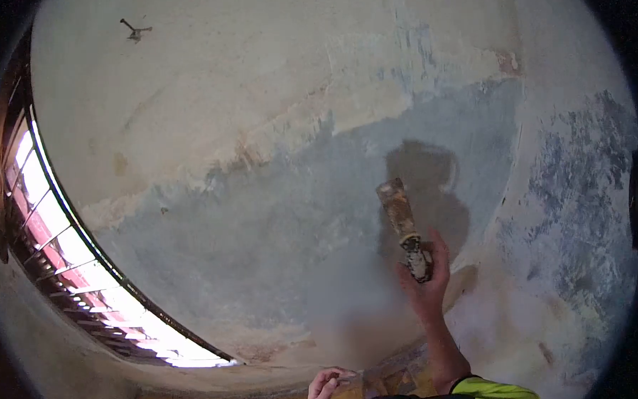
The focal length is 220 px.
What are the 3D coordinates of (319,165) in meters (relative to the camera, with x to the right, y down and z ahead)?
(0.000, -0.046, 0.291)

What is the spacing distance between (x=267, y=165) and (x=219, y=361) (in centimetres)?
92.2

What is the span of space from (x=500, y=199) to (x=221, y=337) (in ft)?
3.004

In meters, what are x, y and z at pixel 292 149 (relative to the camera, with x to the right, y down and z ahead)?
(-0.033, -0.063, 0.269)

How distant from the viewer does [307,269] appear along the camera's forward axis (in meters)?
0.405

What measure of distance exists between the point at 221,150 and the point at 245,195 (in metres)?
0.071

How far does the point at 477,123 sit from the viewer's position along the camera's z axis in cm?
32.0

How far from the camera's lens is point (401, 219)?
0.291 metres

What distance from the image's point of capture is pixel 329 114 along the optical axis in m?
0.256

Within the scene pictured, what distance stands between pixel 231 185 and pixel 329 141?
14.1 cm

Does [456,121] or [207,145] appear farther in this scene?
[456,121]

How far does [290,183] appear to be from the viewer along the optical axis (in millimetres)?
293

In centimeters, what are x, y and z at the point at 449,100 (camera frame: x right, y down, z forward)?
(21.3, -16.0, 28.1)

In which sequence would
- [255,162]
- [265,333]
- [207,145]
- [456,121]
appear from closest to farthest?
[207,145]
[255,162]
[456,121]
[265,333]

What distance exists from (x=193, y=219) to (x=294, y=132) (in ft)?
0.622

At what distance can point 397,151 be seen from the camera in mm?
311

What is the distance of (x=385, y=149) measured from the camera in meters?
0.305

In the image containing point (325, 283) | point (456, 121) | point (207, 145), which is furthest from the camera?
point (325, 283)

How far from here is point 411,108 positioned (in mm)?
276

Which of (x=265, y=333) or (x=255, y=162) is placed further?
(x=265, y=333)

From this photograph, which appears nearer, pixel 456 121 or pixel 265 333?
pixel 456 121

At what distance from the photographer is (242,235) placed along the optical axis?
0.318 metres

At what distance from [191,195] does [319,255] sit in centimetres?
24.2
